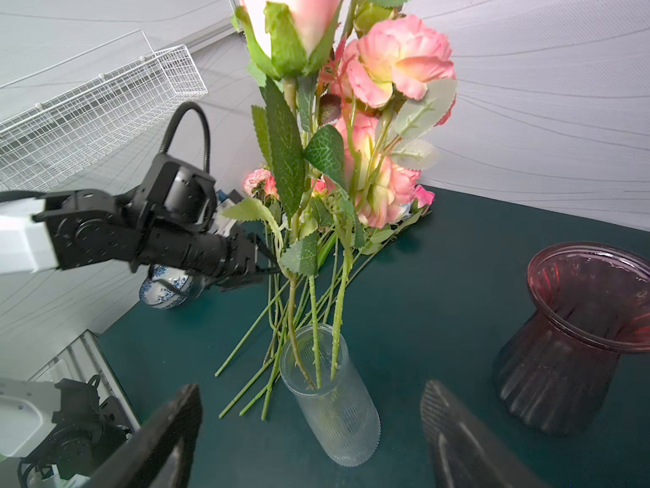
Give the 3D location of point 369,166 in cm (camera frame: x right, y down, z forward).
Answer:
(2.9, -4.8, 18.9)

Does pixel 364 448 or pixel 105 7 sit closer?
pixel 364 448

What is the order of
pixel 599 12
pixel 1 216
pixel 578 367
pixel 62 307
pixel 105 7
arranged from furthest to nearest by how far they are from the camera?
pixel 62 307, pixel 105 7, pixel 599 12, pixel 578 367, pixel 1 216

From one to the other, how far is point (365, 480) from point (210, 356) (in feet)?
1.063

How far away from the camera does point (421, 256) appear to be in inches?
23.57

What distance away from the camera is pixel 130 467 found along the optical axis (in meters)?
0.068

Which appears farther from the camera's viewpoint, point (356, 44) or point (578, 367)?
point (578, 367)

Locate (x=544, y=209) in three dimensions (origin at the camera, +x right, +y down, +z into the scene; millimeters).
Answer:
(450, -67, 621)

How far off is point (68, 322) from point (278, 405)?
54.3cm

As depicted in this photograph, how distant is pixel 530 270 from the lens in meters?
0.281

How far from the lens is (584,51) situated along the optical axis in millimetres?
448

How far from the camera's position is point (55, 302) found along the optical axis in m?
0.587

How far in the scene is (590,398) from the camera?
0.313 meters

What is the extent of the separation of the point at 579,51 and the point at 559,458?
524 mm

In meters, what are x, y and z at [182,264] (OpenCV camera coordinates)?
(-0.177, 0.023, 0.342)

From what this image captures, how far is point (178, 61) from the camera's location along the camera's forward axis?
24.93 inches

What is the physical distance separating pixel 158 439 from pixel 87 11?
76.2cm

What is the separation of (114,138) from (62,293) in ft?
1.112

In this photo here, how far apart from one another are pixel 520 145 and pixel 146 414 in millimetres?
833

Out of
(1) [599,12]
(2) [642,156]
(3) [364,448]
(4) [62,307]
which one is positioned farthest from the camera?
(4) [62,307]

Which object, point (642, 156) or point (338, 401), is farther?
point (642, 156)

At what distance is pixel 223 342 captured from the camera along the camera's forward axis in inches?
21.66

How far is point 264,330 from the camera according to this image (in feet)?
1.804
